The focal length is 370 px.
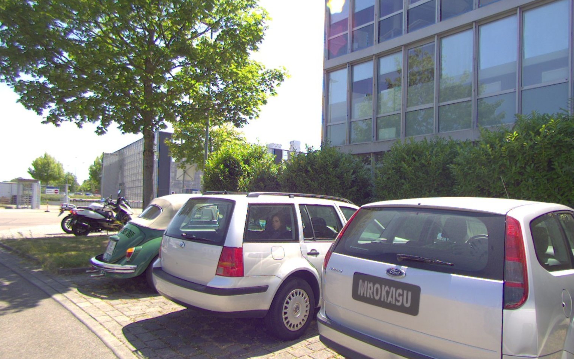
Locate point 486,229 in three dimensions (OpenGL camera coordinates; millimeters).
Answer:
(1215, -292, -2253)

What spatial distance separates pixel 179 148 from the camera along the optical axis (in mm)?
19886

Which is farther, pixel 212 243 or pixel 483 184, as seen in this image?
pixel 483 184

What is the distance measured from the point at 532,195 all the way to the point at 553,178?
0.46 meters

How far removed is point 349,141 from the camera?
14.9 meters

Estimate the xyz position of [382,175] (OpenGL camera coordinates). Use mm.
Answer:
(2494, 94, -9731)

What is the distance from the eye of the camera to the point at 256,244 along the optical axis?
11.7ft

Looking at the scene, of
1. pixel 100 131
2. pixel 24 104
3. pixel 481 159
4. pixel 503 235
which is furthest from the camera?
pixel 100 131

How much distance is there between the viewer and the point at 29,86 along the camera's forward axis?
30.1ft

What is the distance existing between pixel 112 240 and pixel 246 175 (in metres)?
8.23

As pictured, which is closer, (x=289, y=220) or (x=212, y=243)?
(x=212, y=243)

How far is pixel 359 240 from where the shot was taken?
288 cm

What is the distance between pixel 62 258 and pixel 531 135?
8961 mm

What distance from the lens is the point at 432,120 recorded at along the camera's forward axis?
1250cm

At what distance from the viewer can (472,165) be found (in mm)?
7619

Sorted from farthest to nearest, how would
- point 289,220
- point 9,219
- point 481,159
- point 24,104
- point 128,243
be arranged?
point 9,219 → point 24,104 → point 481,159 → point 128,243 → point 289,220

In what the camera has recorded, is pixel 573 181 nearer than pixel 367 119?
Yes

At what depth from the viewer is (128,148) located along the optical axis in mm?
53798

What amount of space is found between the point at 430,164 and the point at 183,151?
44.3 feet

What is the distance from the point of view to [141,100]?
8.79m

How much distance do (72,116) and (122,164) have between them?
5027 centimetres

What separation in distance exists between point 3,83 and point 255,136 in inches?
305

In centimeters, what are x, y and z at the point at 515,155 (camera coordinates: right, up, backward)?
(429, 43, -703)
